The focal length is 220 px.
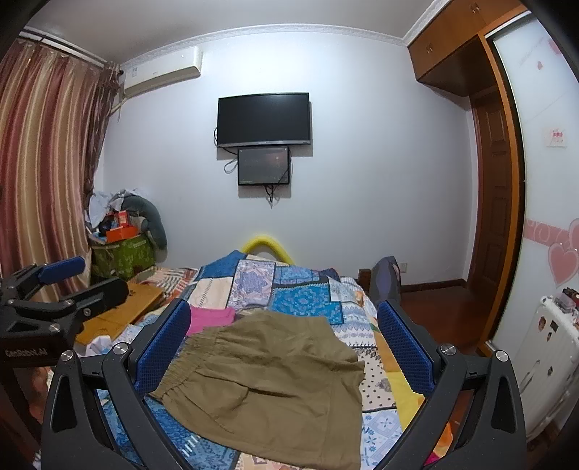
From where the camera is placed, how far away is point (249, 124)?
1529mm

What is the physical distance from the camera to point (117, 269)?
53.88 inches

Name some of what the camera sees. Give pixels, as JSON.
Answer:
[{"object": "white suitcase", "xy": [543, 365]}]

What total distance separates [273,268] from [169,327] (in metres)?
0.899

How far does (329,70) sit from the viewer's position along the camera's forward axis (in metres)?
1.463

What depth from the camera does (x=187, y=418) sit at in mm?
222

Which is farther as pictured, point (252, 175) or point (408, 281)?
point (408, 281)

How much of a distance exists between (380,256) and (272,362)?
1627mm

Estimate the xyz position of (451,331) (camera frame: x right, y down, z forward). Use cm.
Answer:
(120.6, 65.9, 115.9)

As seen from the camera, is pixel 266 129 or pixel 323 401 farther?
pixel 266 129

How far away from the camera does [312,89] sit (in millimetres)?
1509

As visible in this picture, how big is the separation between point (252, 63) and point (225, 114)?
567 millimetres

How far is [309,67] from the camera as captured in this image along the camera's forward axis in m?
1.463

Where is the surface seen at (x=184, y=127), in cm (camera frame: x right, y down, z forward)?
(-83.9, -95.5, 160.0)

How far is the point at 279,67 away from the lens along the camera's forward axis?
147.1 cm

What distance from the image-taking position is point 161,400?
24.3cm

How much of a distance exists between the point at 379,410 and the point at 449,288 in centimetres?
217.0

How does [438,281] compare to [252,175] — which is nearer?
[252,175]
